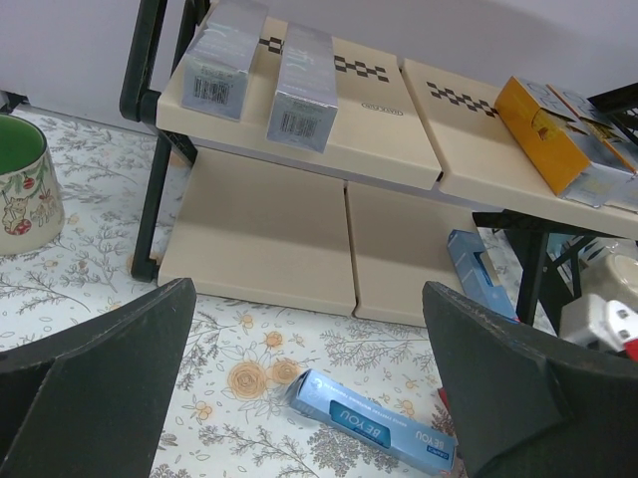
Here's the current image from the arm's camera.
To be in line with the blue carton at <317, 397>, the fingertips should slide 0.007 metres to the right.
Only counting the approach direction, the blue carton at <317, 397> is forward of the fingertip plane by 0.041 metres.
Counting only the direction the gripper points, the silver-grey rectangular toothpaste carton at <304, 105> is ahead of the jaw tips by 0.152 metres.
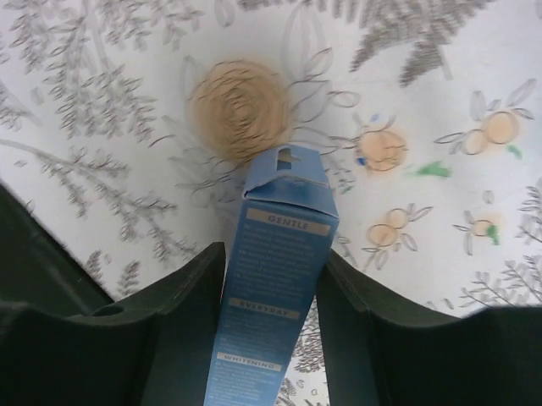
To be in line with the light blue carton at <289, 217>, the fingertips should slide 0.007 metres to the right.
